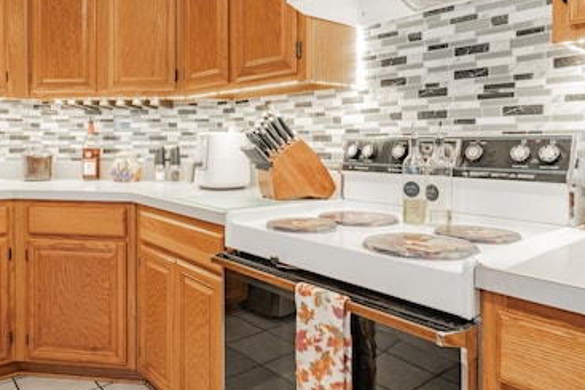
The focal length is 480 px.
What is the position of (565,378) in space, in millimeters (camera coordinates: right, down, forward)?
(457, 307, 911)

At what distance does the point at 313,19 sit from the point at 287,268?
3.23 feet

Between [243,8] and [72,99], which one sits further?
[72,99]

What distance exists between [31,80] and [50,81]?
0.12m

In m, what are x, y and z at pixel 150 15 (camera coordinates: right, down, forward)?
(-0.76, -0.96, 2.43)

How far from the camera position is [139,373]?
2.23m

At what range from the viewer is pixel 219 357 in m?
1.68

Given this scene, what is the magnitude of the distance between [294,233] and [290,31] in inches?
35.4

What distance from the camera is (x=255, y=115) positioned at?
2.46m

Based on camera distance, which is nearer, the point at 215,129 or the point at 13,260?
the point at 13,260

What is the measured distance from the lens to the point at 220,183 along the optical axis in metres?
2.18

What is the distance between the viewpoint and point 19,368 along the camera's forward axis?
227cm

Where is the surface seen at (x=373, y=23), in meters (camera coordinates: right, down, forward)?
(0.31, -0.67, 1.85)

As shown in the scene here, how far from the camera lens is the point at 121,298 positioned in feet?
7.13

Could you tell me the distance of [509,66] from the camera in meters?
1.55

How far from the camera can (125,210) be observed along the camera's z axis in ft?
7.00

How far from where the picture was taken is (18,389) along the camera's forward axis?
84.5 inches

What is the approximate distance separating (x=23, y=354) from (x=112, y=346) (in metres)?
0.45

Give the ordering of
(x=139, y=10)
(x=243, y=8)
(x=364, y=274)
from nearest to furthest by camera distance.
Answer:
(x=364, y=274), (x=243, y=8), (x=139, y=10)

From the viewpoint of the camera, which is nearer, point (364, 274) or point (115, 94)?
point (364, 274)

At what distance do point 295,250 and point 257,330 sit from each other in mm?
320

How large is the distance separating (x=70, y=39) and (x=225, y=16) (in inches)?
37.6

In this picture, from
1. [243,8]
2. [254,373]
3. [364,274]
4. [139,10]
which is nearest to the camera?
[364,274]
